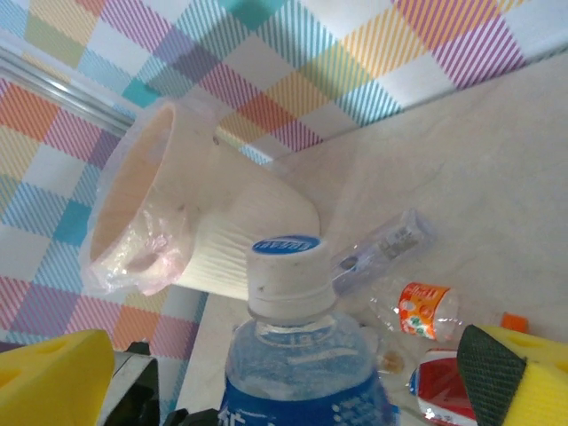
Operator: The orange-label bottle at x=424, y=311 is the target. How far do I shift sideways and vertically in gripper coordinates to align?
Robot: Right by 0.146 m, down by 0.175 m
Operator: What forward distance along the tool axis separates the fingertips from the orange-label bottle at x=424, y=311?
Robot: About 0.209 m
